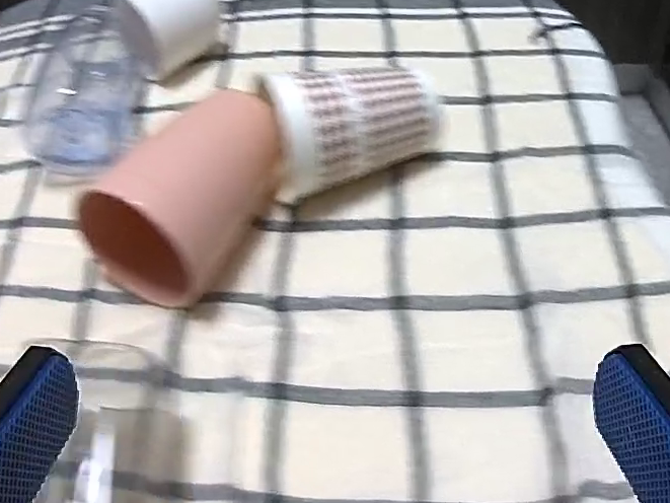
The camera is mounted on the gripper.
Query: is the paper cup located at (x=345, y=123) thinner than 3.6 centimetres across
True or false?
Result: False
Query: Which is closer to where the photo was taken from, the white cup located at (x=170, y=17) or the paper cup located at (x=345, y=123)? Reply in plain English.
Result: I'd say the paper cup.
Query: Work out how far the pink cup located at (x=164, y=219) is from the camera's viewpoint. Reply in plain English.
Result: It's about 25.9 centimetres away.
